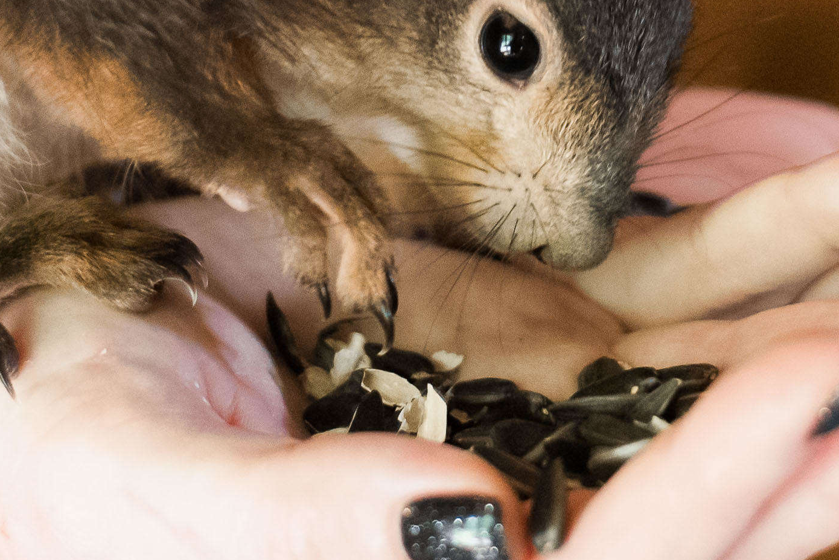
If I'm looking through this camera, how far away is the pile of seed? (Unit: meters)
0.263
